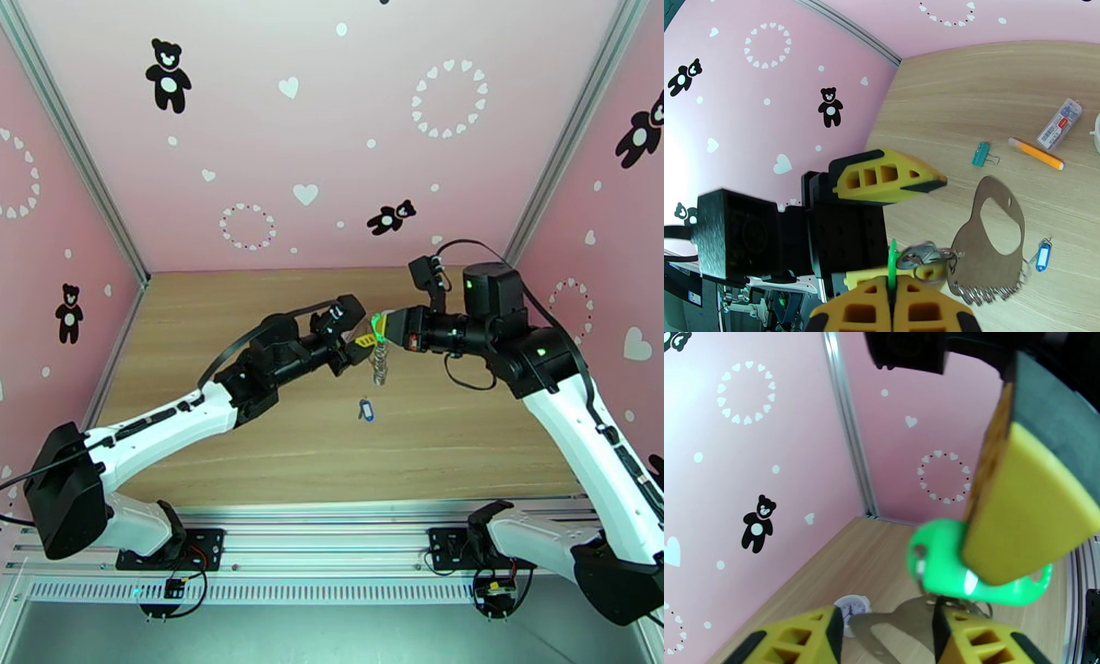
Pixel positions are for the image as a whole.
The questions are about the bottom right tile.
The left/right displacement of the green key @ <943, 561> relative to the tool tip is 13mm right.
